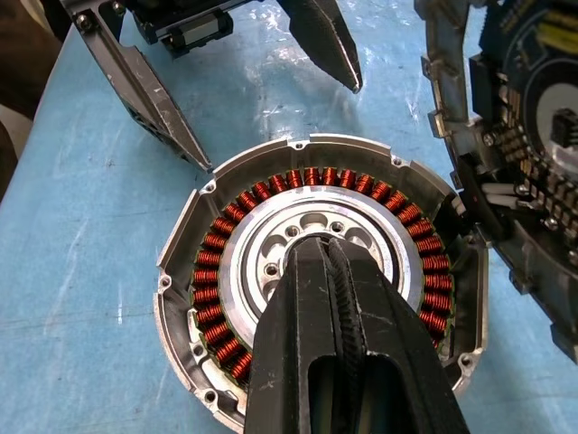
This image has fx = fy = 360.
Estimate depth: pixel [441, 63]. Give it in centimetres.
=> 9.1 cm
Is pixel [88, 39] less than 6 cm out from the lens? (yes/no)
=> no
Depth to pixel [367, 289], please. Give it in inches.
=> 2.7 in
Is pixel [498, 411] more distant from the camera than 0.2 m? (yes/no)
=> no
